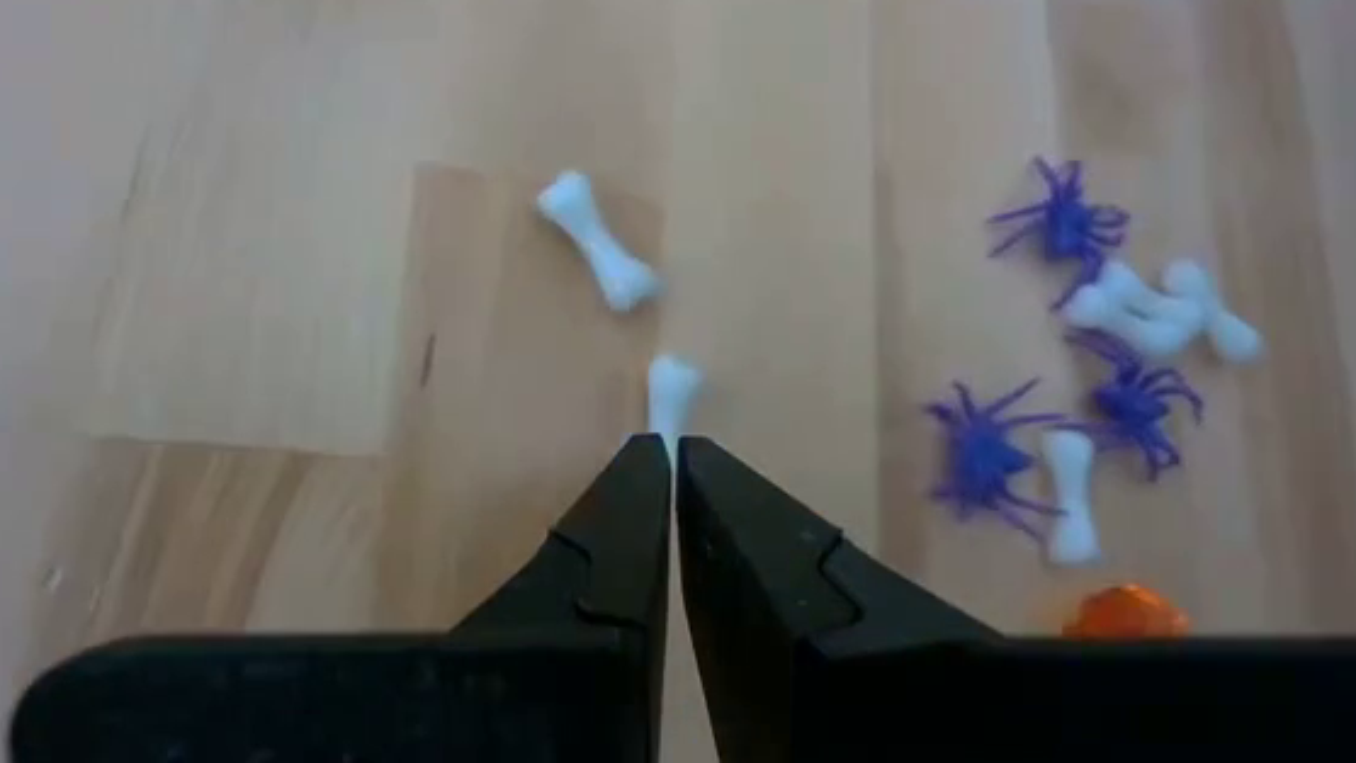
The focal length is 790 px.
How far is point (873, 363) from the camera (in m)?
0.15
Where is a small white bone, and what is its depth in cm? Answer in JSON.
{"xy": [669, 397], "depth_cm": 13.4}
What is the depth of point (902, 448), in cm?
14.5
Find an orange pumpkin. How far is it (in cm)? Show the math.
Location: (1128, 608)
Edges: (1075, 611), (1182, 611)
Apparent span = 1182 − 1075 = 107 px
True span ≈ 1.8 cm
Depth = focal length × true span / apparent span = 790 × 1.8 / 107 = 13.3 cm
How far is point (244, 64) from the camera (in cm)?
12.6
